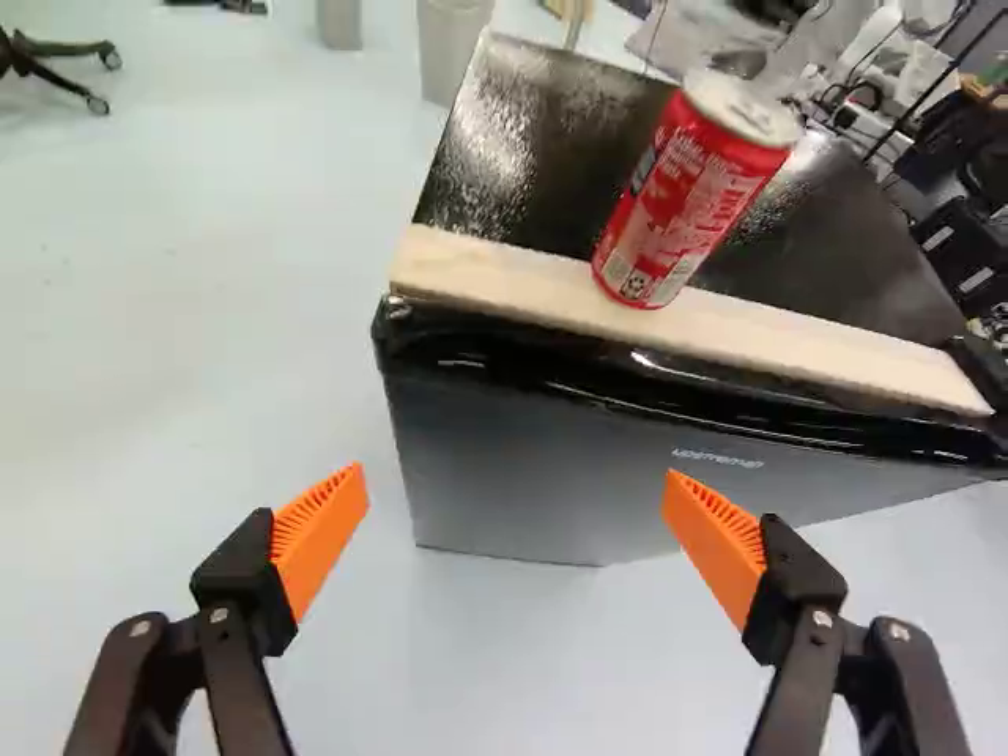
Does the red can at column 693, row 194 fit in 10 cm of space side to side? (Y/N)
Y
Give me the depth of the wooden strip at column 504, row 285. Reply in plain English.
Along the camera's viewing axis, the wooden strip at column 504, row 285 is 23.2 cm out.
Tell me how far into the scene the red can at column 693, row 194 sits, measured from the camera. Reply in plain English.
The estimated depth of the red can at column 693, row 194 from the camera is 16.7 cm.
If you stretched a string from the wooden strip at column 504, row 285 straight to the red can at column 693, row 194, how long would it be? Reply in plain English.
Taking depth into account, the wooden strip at column 504, row 285 and the red can at column 693, row 194 are 11.0 cm apart.
